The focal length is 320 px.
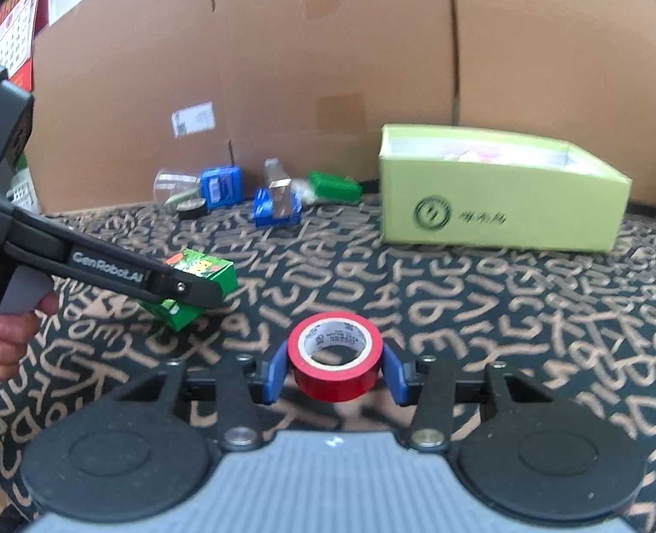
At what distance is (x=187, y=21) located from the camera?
351 millimetres

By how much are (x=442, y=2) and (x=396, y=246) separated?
348 millimetres

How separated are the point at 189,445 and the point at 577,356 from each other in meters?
0.218

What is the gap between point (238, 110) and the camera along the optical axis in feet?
1.409

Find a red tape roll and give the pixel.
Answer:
[335, 353]

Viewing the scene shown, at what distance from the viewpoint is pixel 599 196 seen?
23.2cm

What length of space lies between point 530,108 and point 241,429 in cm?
49.5

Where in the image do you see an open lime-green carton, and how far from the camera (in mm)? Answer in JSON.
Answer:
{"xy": [500, 203], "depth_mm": 266}

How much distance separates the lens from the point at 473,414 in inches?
5.59

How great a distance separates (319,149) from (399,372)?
16.06 inches

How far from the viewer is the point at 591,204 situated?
24.0cm

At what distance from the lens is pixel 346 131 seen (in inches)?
16.91

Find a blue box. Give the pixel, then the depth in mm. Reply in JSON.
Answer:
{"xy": [221, 188], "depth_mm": 438}

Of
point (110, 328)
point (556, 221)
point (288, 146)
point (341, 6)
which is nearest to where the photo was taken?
point (110, 328)

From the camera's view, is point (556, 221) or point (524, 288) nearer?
point (524, 288)

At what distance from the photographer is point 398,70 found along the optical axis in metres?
0.370

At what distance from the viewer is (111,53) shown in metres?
0.382

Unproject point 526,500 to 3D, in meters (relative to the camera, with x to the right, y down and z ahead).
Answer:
(0.031, 0.037, 0.033)

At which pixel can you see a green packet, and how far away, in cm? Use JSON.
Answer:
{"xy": [335, 186], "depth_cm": 40.7}

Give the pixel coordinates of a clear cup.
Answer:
[172,184]

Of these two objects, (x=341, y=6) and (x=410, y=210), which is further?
(x=341, y=6)

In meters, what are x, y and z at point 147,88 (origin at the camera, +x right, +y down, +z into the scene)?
(-0.310, -0.303, 0.418)

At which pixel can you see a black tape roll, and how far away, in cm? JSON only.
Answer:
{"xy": [191, 208], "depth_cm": 41.0}
